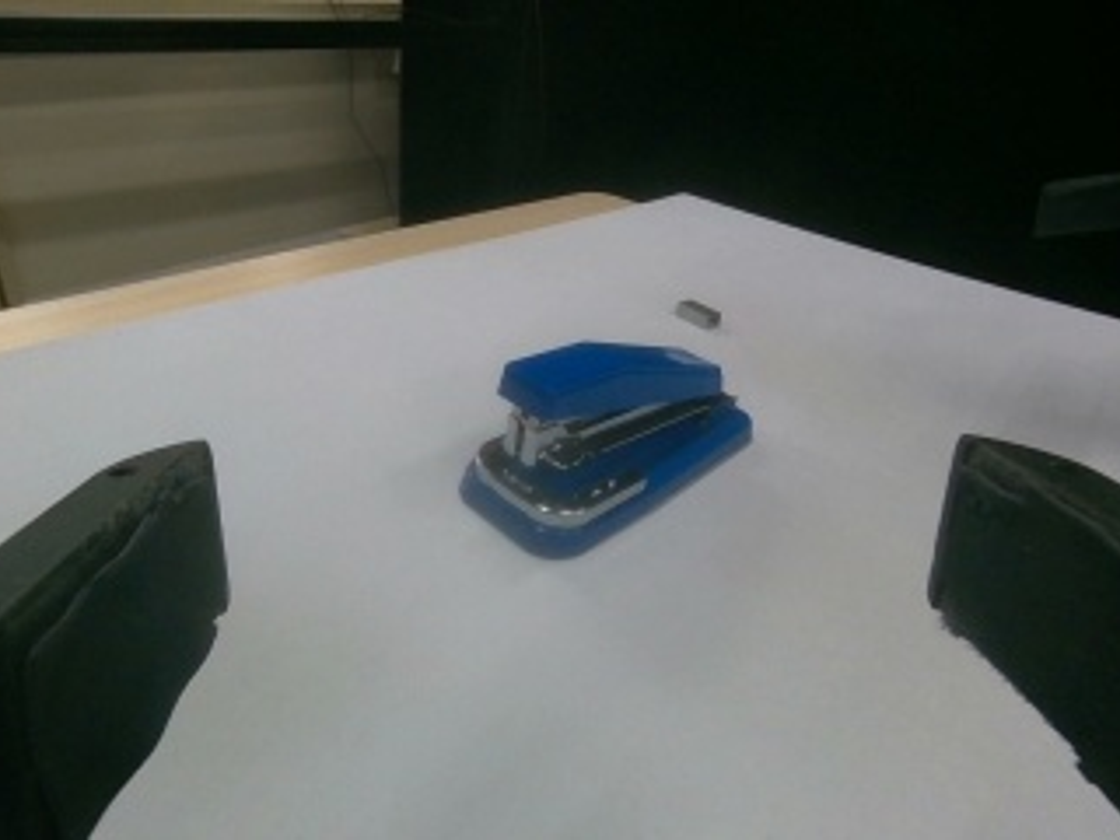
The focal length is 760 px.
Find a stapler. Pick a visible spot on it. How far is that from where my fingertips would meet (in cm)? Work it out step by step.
Where the fingertips would meet: pixel (565, 470), depth ≈ 11.4 cm
Stapler: pixel (628, 421), depth ≈ 29.5 cm
Ahead = object depth − fingertip depth = 29.5 − 11.4 = 18.1 cm
Right of the fingertips ≈ 4.0 cm
Down from the fingertips ≈ -0.7 cm
Straight-line distance = √(ahead² + right² + down²) = √(18.1² + 4.0² + (-0.7)²) = 18.5 cm
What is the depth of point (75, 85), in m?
1.30
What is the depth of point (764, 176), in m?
0.99
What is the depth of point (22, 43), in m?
1.09
